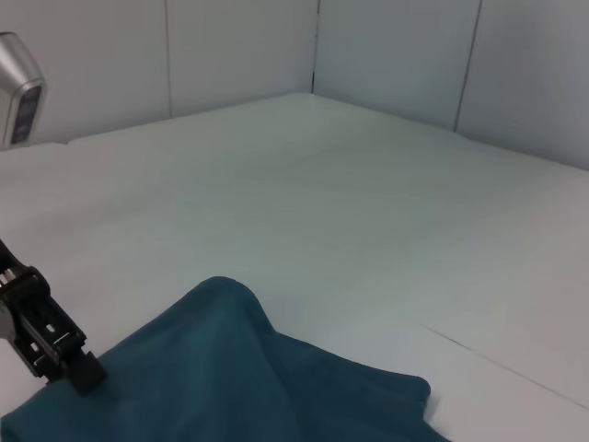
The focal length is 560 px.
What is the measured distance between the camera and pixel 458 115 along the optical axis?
1.07 m

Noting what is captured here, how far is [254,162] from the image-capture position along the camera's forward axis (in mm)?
887

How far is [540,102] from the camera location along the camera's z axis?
954 millimetres

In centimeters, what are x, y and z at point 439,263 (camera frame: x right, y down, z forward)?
(15.6, 4.5, 62.5)

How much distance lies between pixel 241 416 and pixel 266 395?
2.6cm

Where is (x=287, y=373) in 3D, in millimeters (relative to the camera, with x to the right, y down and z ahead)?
(-10, 120, 446)

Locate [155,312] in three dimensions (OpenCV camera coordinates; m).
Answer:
(-0.132, 0.082, 0.514)

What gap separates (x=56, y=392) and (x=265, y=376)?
0.15 meters

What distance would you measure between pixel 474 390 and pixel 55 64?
2.472 feet

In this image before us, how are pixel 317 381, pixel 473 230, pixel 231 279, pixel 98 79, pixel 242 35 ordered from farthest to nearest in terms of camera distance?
pixel 242 35
pixel 98 79
pixel 473 230
pixel 231 279
pixel 317 381

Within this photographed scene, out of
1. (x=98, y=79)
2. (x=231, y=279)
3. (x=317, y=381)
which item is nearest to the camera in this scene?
(x=317, y=381)

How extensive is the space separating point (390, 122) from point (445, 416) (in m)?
0.80

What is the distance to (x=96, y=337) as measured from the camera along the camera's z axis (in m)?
0.48

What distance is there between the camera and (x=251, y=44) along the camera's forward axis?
1.15 m

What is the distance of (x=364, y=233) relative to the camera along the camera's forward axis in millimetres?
682

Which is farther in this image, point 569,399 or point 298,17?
point 298,17

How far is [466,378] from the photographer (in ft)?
1.49

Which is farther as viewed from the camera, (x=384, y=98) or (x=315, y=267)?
(x=384, y=98)

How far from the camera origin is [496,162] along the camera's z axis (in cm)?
94.2

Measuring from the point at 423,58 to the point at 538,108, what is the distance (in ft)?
0.80

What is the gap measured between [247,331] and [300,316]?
0.06 meters

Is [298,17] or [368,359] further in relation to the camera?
[298,17]

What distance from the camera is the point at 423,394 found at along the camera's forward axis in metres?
0.43
